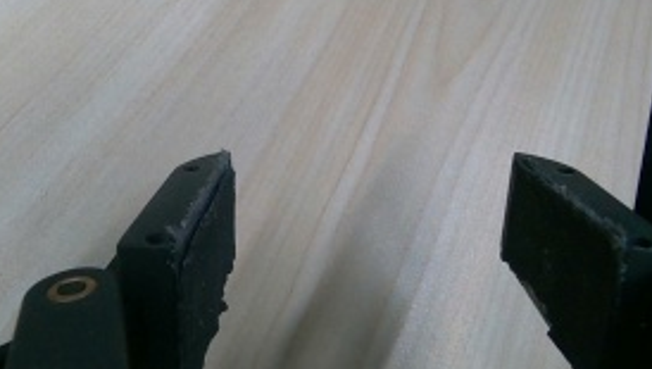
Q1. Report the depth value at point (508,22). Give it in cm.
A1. 17.2 cm

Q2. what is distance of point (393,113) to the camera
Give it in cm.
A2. 15.0 cm

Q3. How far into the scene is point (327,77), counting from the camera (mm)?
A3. 150 mm

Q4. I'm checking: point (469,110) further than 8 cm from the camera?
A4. yep

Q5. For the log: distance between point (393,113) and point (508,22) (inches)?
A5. 2.3 in

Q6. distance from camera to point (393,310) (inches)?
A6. 5.2 in

